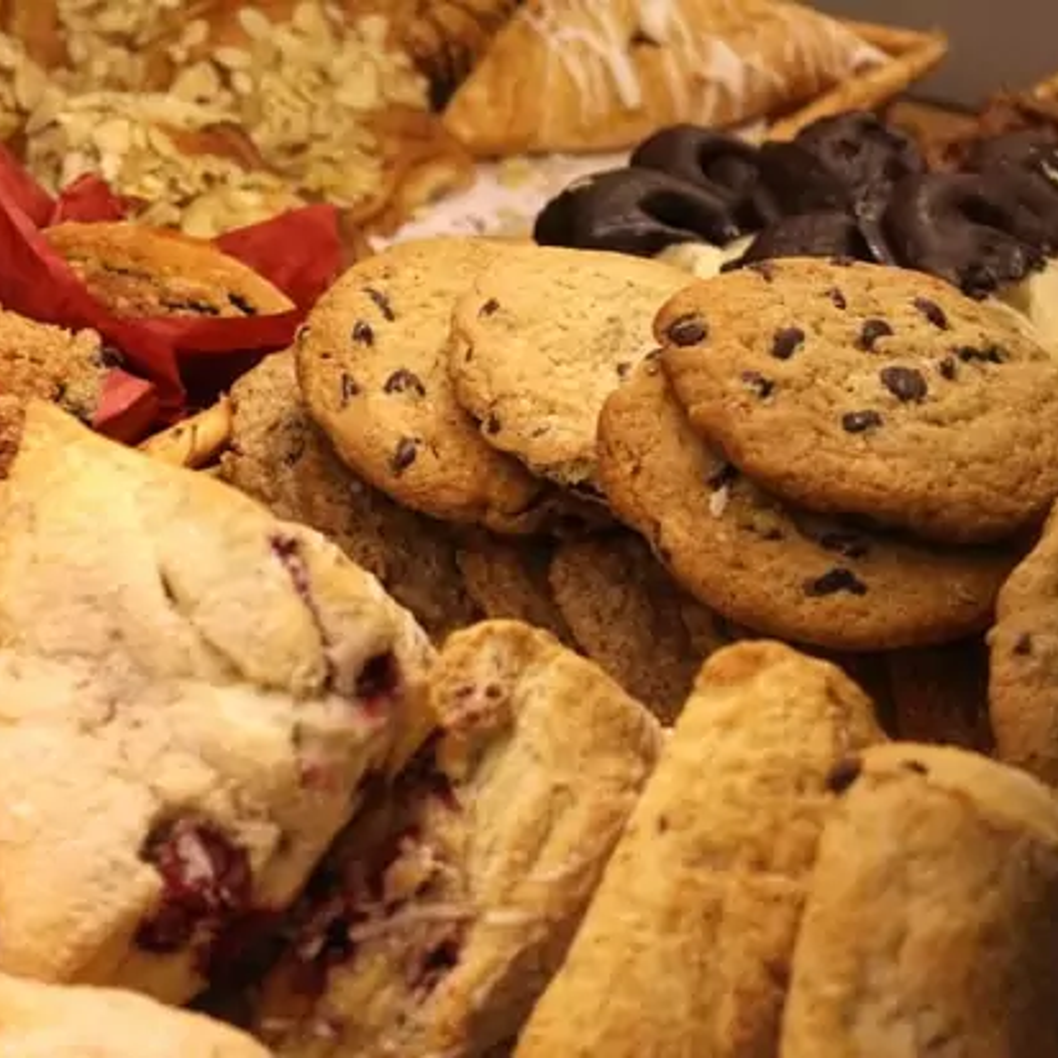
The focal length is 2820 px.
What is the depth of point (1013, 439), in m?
0.572
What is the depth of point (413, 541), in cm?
66.1
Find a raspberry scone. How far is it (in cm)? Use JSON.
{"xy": [162, 710], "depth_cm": 52.0}
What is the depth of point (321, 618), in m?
0.525
